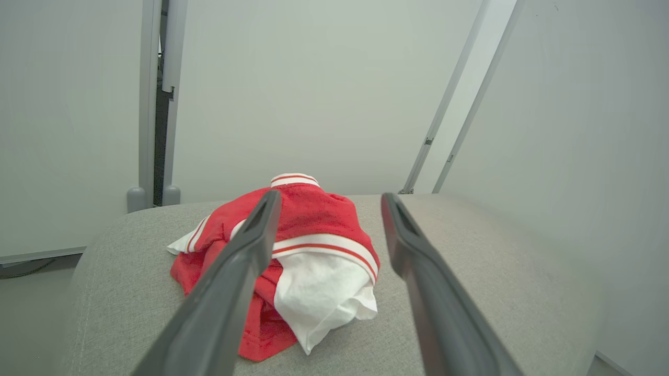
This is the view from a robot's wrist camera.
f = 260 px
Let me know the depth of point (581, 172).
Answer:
741 mm.
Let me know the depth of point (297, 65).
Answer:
711 mm.
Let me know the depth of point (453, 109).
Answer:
1153 mm.
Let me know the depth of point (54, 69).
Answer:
444 mm.
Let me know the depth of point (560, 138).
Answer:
788 mm.
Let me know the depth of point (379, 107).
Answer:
964 mm.
